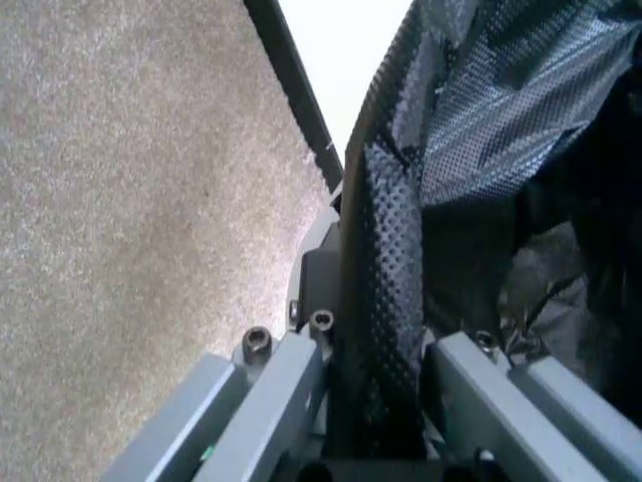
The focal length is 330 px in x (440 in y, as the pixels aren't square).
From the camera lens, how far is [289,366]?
0.255 feet

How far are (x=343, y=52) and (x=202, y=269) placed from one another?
0.291m

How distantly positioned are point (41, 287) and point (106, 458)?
157 mm

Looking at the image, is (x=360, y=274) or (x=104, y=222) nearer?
(x=360, y=274)

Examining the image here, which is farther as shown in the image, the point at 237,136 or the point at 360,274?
the point at 237,136

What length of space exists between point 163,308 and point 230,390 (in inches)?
13.67

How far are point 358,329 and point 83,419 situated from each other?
0.364 meters

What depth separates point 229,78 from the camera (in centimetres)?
42.2

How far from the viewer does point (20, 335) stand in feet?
0.904

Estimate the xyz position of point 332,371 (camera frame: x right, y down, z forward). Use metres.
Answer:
(0.004, 0.026, 0.089)

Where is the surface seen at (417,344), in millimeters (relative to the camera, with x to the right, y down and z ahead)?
(25, 19, 83)

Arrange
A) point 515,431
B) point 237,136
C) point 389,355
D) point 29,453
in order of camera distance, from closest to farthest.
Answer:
point 515,431, point 389,355, point 29,453, point 237,136

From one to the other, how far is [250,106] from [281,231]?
0.161 meters

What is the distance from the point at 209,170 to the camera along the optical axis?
41.4 cm

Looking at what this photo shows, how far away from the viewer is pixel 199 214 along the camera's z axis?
410 mm

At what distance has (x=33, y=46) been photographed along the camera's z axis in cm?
26.3

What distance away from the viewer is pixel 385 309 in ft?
0.269

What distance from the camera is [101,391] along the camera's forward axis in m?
0.335

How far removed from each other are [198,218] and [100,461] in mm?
223

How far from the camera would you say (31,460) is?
293 mm

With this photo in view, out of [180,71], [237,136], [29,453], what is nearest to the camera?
[29,453]

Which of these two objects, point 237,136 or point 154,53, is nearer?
point 154,53

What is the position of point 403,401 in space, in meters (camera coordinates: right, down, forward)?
(0.021, 0.030, 0.082)
